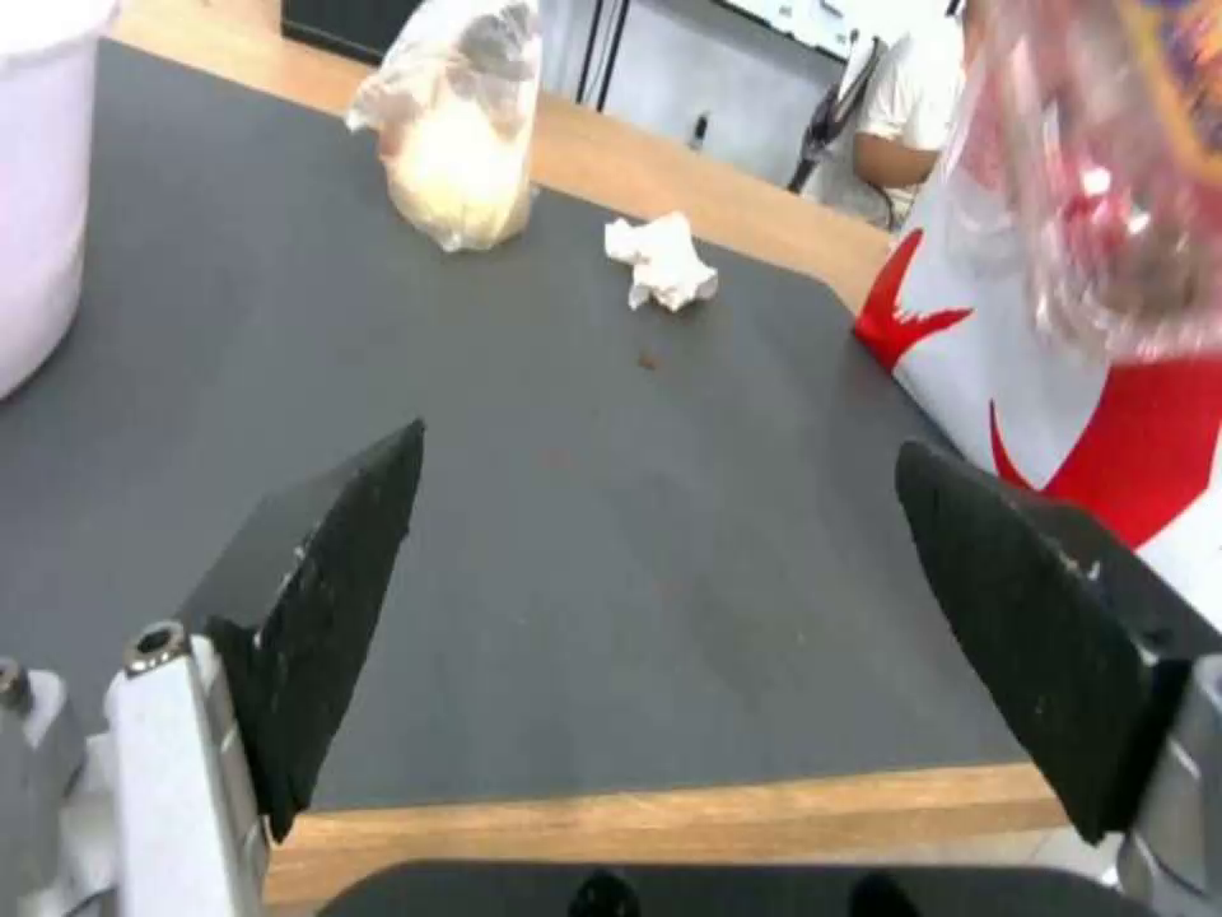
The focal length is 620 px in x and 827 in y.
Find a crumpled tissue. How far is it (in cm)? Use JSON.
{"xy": [663, 260], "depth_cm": 43.5}
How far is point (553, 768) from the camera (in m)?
0.185
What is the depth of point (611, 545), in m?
0.256
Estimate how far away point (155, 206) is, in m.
0.291
